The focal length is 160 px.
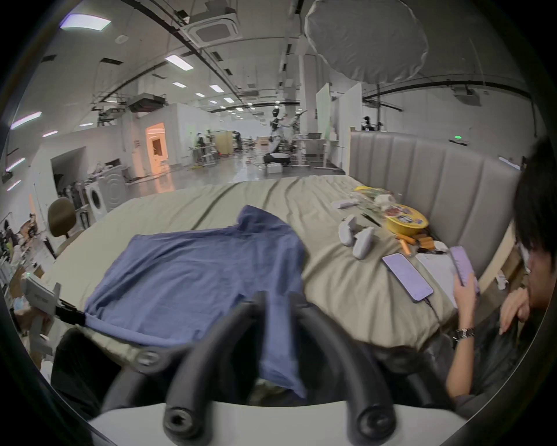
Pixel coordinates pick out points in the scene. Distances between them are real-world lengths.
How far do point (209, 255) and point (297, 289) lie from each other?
0.883 ft

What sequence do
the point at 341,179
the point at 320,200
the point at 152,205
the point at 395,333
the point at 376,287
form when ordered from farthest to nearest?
the point at 341,179 → the point at 152,205 → the point at 320,200 → the point at 376,287 → the point at 395,333

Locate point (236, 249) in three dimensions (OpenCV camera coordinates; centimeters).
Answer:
(-12.3, 7.7, 46.4)

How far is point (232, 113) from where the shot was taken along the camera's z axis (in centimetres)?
625.4

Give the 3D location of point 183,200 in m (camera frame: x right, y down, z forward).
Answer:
(-0.565, -0.133, 0.869)

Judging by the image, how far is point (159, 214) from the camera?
71.9 centimetres

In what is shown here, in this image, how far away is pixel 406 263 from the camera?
14.02 inches

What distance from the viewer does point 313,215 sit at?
2.073ft

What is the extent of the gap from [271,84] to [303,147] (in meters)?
4.536

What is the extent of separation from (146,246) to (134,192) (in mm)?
4966

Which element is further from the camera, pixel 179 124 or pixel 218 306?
pixel 179 124

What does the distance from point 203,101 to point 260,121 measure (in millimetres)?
2910

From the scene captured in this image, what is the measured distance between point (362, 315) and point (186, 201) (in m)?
0.944

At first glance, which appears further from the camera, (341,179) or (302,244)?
(341,179)

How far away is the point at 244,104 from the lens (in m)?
6.087

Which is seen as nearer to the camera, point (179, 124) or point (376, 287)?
point (376, 287)

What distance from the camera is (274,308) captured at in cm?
28.7

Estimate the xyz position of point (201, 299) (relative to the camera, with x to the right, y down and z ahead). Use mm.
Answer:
(-168, 167, 310)

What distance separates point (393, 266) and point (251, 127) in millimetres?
7790

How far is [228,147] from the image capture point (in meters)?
6.368

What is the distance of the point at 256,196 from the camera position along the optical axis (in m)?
0.846

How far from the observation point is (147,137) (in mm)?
4964

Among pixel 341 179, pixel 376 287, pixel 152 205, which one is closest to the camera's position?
pixel 376 287
